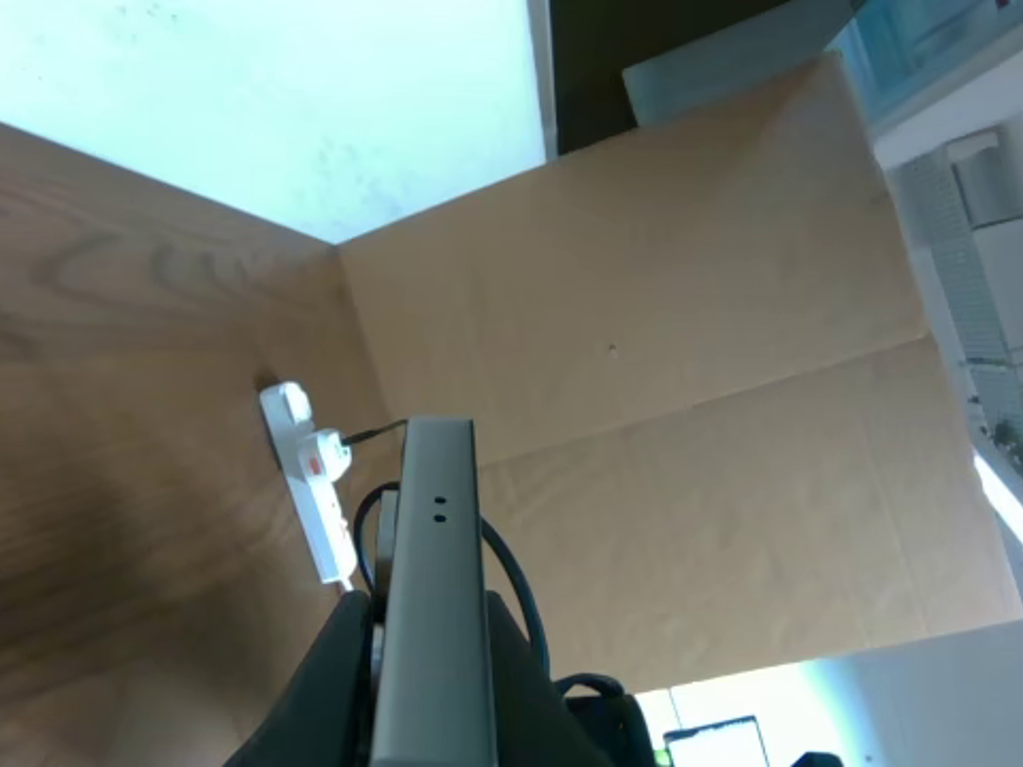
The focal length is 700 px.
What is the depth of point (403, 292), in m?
1.097
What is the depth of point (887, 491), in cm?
95.2
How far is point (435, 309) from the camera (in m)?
1.085
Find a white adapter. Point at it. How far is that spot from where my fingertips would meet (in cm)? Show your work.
Where the fingertips would meet: pixel (418, 629), depth ≈ 9.5 cm
White adapter: pixel (314, 454), depth ≈ 67.4 cm
Ahead = object depth - fingertip depth = 67.4 - 9.5 = 57.9 cm
Right of the fingertips ≈ -10.7 cm
Down from the fingertips ≈ 3.5 cm
Distance = √(ahead² + right² + down²) = √(57.9² + (-10.7)² + 3.5²) = 59.0 cm
